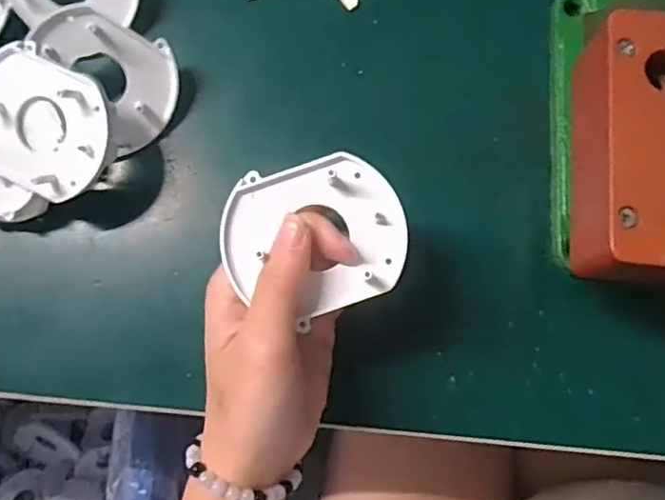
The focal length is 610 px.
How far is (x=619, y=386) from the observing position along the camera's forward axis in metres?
0.28

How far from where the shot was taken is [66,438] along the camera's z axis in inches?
25.73

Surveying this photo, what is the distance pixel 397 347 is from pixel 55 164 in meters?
0.17

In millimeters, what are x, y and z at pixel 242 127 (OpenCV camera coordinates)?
(-46, -62, 302)

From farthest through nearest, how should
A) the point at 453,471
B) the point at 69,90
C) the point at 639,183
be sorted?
1. the point at 453,471
2. the point at 69,90
3. the point at 639,183

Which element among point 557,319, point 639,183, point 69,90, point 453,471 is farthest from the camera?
point 453,471

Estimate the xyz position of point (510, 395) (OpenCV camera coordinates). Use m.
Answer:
(0.079, 0.064, 0.276)

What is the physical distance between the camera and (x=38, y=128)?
271 millimetres

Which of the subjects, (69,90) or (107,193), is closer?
(69,90)

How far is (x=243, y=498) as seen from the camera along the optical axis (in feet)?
0.75

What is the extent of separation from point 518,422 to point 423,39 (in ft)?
0.62

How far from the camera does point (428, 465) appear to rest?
1.513 ft

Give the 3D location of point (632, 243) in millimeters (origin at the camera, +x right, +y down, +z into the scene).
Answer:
(106, -3, 220)

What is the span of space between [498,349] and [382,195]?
96mm

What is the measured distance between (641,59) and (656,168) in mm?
43

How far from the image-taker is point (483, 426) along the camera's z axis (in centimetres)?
27.2

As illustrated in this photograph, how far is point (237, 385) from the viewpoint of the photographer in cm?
21.9

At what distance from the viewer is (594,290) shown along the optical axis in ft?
0.94

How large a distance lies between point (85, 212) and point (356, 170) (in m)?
0.15

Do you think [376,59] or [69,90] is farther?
[376,59]

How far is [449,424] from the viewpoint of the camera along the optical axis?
27.1 centimetres

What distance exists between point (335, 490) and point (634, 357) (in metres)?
0.26
